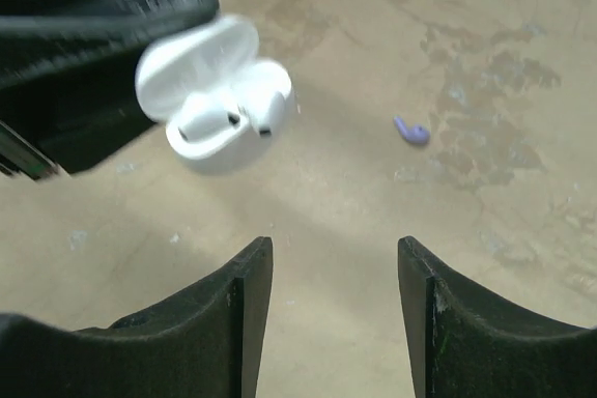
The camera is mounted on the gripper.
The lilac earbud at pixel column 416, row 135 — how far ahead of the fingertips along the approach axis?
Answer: 16.8 centimeters.
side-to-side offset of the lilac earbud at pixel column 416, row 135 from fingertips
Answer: Right by 6.4 centimeters.
